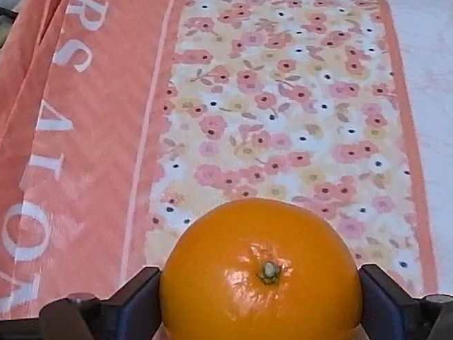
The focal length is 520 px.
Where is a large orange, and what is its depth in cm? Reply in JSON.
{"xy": [260, 294], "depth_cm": 12.5}
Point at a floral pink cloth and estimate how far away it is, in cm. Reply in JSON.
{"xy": [281, 94], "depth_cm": 22.7}
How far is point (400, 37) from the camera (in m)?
0.25
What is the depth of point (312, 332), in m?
0.13
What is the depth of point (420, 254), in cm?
18.8
